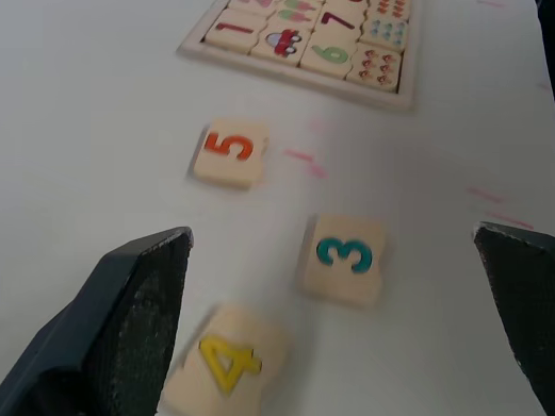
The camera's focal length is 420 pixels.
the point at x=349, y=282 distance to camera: 15.3 centimetres
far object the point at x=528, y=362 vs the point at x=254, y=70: the point at x=254, y=70
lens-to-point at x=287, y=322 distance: 14.4 centimetres
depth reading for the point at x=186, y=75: 21.5 centimetres
